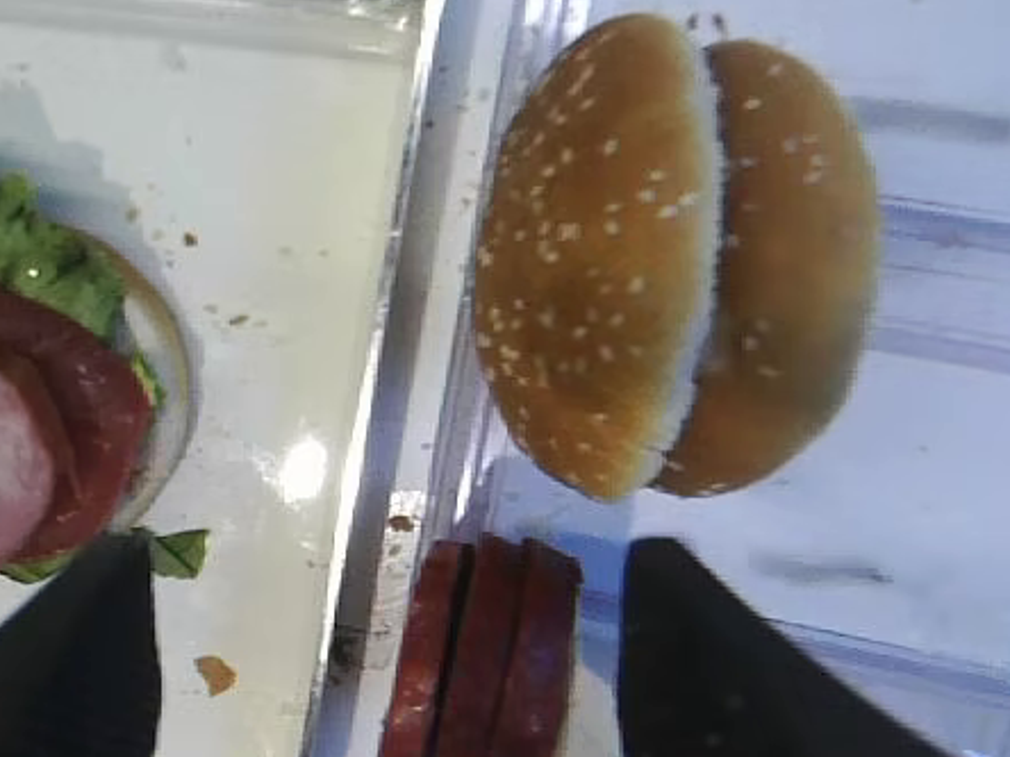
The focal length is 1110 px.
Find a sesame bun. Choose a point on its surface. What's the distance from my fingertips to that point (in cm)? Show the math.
Where the fingertips would meet: pixel (388, 623), depth ≈ 11.9 cm
Sesame bun: pixel (599, 230), depth ≈ 18.9 cm
Forward = object depth − fingertip depth = 18.9 − 11.9 = 7.0 cm
Right of the fingertips ≈ 3.6 cm
Down from the fingertips ≈ -4.8 cm
Distance = √(forward² + right² + down²) = √(7.0² + 3.6² + (-4.8)²) = 9.2 cm
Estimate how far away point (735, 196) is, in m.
0.195
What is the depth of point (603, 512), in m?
0.287
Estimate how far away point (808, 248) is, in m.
0.190
